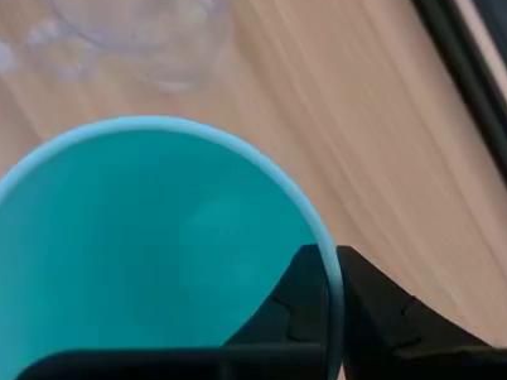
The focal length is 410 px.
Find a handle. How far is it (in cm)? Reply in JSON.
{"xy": [63, 52], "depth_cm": 25.3}
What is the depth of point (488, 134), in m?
0.307
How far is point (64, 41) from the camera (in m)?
0.253
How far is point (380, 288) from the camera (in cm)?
8.0
